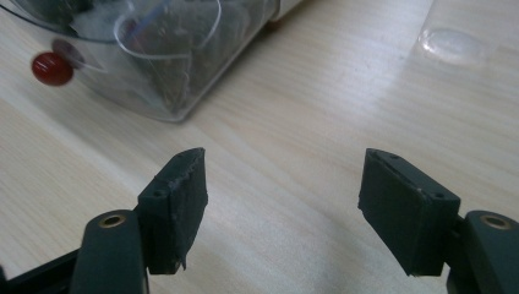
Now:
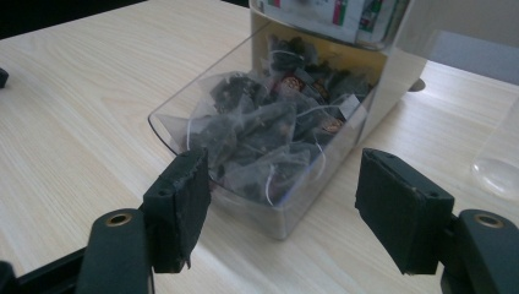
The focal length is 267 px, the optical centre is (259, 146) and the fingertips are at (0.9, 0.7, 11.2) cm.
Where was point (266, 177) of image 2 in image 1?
[120, 17]
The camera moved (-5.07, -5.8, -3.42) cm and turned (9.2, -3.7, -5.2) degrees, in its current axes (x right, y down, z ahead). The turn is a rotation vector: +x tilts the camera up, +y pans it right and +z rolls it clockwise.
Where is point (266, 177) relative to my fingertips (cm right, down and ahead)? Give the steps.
Same point in image 1: (120, 17)
Lens distortion: small
Corrected for the turn = (120, 17) rotated by (-9.2, 3.7, 5.2) degrees = (158, 59)
Parallax in y = 59 - 177 = -118 px
Pixels from centre = 59 - 146 = -87 px
Depth = (focal length × move down - pixels from centre × move ahead) / parallax = (267 × (-5.8) - (-87) × (-3.42)) / (-118) = (-1548.6 - 297.54) / (-118) = -1846.14 / (-118) = 15.6 cm
Right of the camera = (x - centre x) × depth / focal length = (266 - 259) × 15.6 / 267 = 0.4 cm
Down from the camera = (y - centre y) × depth / focal length = (177 - 146) × 15.6 / 267 = 1.8 cm
From the fingertips = (right, down, depth) - fingertips = (0.4, 1.8, 15.6) - (0.9, 0.7, 11.2) = (-0.5, 1.1, 4.4) cm
Between the fingers? no
